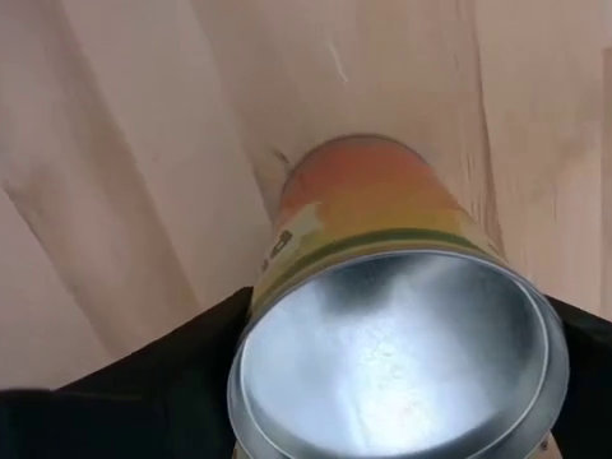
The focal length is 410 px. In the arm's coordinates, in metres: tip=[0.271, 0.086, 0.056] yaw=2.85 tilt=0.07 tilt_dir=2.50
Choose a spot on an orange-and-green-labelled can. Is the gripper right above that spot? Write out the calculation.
Orange-and-green-labelled can: at (394, 344)
Going straight down, the gripper lands at: (392, 302)
Error right in the picture ≈ -0.003 m
Error up in the picture ≈ 0.003 m
Picture right, in the arm's axes = (cos(yaw), sin(yaw)) = (cos(2.85), sin(2.85)) = (-0.958, 0.287)
Picture up, in the arm's axes = (-sin(yaw), cos(yaw)) = (-0.287, -0.958)
Move = error right × picture right + error up × picture up = -0.003 × (-0.958, 0.287) + 0.003 × (-0.287, -0.958) = (0.002, -0.004) m
Goal = tip + move = (0.271, 0.086) + (0.002, -0.004) = (0.273, 0.082) m
Distance to move = √(0.002² + (-0.004)²) = 0.004 m
Lined up (within 0.02 m)? 0.004 < 0.02, so yes
